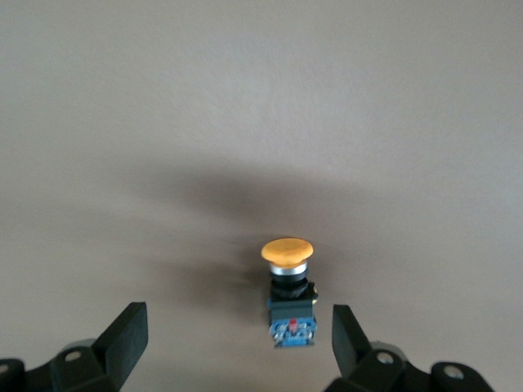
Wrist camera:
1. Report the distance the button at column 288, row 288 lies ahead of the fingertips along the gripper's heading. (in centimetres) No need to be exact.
7 centimetres
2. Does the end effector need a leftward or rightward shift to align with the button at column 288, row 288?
right
